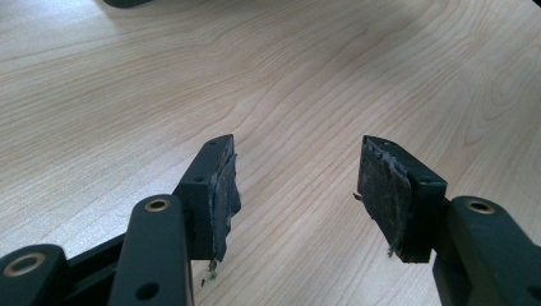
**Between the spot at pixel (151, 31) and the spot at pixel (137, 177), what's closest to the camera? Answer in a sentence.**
In this photo, of the spot at pixel (151, 31) and the spot at pixel (137, 177), the one closer to the camera is the spot at pixel (137, 177).

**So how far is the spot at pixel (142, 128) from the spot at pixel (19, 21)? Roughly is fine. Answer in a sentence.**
Measured point to point, the spot at pixel (142, 128) and the spot at pixel (19, 21) are 94mm apart.

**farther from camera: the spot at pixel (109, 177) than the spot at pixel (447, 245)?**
yes

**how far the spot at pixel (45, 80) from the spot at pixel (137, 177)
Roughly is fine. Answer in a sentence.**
Between the spot at pixel (45, 80) and the spot at pixel (137, 177), the distance is 73mm.

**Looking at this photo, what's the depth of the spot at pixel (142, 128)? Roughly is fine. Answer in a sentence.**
The camera sees the spot at pixel (142, 128) at a depth of 150mm.

